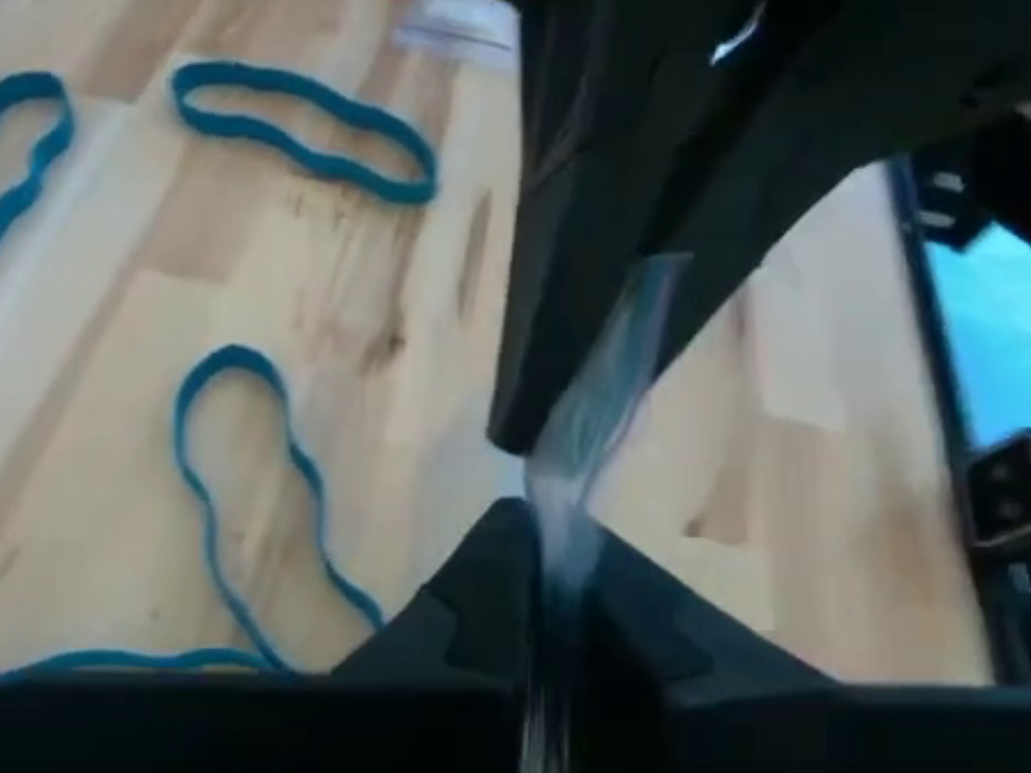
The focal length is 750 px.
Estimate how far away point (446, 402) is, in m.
0.341
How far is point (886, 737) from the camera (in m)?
0.034
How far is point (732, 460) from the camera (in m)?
0.349
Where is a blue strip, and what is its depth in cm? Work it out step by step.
Pixel: (204, 74)
Endpoints: (175, 75), (436, 172)
Span in pixels = sqrt((436 - 175)^2 + (172 - 75)^2) = 278 px
Real span: about 15.6 cm
Depth = focal length * real span / span in pixels = 750 * 15.6 / 278 = 42.1 cm
